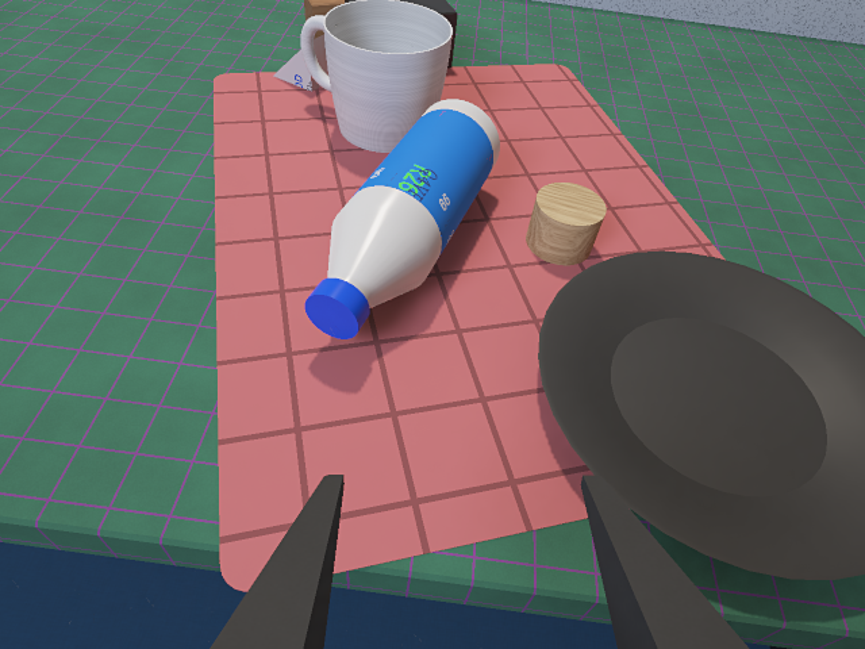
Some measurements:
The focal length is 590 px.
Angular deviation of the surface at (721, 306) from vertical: 68 degrees
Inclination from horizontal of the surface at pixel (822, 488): 22 degrees
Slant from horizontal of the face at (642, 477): 20 degrees
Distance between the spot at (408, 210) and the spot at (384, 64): 13.6 centimeters
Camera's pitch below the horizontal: 48 degrees
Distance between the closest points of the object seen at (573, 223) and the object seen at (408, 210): 3.6 centimeters
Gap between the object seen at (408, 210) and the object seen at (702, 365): 6.8 centimeters
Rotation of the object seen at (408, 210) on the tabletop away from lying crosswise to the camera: 68 degrees
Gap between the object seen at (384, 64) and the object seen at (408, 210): 1.5 centimeters
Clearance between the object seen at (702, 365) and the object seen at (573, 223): 1.9 centimeters
